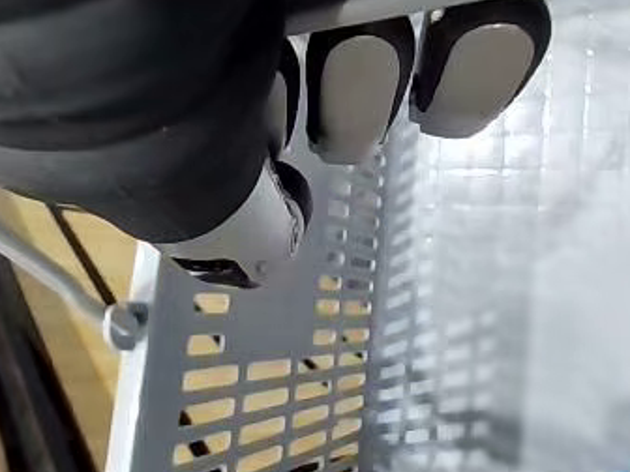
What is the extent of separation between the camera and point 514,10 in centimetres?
8.8

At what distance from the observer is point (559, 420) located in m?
0.304

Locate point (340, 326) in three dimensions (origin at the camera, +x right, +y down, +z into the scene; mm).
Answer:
(14, 53, 336)

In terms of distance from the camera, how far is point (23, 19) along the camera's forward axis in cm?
4.8

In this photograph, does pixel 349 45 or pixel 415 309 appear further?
pixel 415 309

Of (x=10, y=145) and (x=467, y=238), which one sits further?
(x=467, y=238)

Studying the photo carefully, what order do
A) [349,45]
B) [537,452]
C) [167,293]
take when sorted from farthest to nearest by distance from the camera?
[537,452] > [167,293] > [349,45]

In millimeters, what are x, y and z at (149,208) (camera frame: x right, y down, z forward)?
(-23, -4, 75)

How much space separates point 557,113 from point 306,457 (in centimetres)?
22.8

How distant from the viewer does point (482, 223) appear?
0.330 metres

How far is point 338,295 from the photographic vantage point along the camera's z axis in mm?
332

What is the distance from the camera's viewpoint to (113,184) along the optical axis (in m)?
0.068

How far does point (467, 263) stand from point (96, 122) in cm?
29.6

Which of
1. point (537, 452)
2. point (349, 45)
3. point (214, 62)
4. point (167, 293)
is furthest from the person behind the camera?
point (537, 452)

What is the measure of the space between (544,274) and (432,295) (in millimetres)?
61

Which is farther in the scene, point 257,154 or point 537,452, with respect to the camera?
point 537,452

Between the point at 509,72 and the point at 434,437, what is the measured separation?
27.2 centimetres

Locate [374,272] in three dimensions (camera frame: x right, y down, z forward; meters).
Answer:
(0.035, 0.022, 0.356)

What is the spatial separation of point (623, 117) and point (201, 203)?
0.280 meters

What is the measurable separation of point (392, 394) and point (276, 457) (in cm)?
8.2

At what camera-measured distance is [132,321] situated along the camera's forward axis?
0.214 m

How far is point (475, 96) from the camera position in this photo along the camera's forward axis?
0.103 m

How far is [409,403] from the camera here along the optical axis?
13.32 inches
